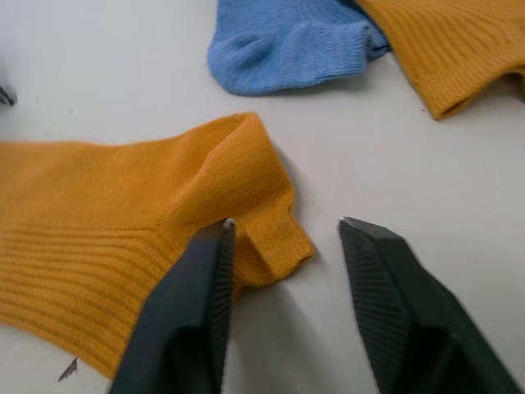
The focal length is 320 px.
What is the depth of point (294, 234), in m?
0.102
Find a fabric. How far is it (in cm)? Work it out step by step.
Position in the image: (272, 45)
Edge pixels: (209, 47), (388, 47)
Size in pixels = 388 - 209 = 179 px
Actual size ≈ 8.3 cm
Distance = focal length × actual size / size in pixels = 320 × 8.3 / 179 = 14.8 cm
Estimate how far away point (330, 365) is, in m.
0.084
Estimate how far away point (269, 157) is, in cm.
10.7
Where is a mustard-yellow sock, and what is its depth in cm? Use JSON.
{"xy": [454, 45], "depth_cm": 12.1}
